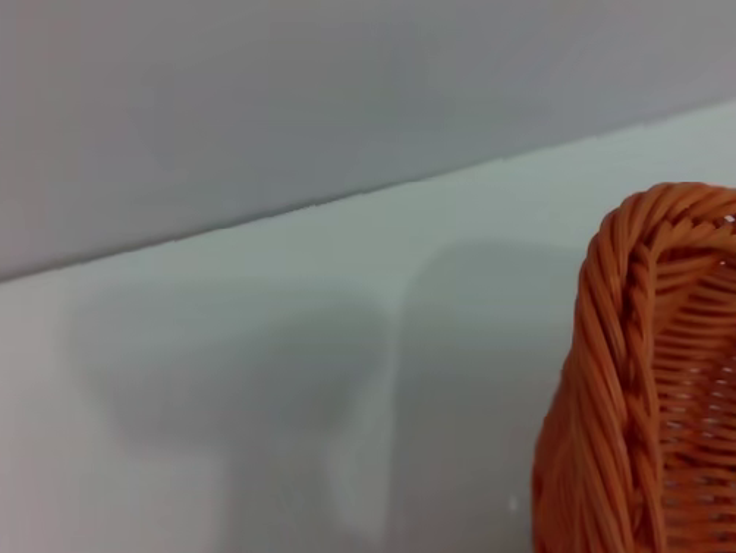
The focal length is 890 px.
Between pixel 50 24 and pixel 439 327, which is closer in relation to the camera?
pixel 50 24

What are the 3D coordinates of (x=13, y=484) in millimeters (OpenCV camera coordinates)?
(-112, 66, 285)

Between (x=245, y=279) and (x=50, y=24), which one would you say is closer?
(x=50, y=24)

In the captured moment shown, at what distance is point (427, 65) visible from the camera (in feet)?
0.95

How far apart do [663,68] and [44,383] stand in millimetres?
255

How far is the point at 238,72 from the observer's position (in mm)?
261

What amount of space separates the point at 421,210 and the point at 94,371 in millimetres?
133

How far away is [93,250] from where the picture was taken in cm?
32.1

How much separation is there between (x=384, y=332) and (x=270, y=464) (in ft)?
0.20

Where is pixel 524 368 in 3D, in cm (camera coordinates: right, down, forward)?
(5.5, 3.2, 31.5)

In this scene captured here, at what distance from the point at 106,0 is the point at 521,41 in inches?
5.54

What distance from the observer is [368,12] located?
0.844ft

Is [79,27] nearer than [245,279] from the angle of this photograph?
Yes

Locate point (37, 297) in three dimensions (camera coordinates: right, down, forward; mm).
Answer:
(-116, 7, 315)

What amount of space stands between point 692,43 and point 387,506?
0.20 m

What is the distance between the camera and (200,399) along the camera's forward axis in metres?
0.30

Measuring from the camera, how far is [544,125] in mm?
351

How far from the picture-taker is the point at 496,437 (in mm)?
303

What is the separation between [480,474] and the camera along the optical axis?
0.30 meters

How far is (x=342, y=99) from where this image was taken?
29.1cm

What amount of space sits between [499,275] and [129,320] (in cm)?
13.4
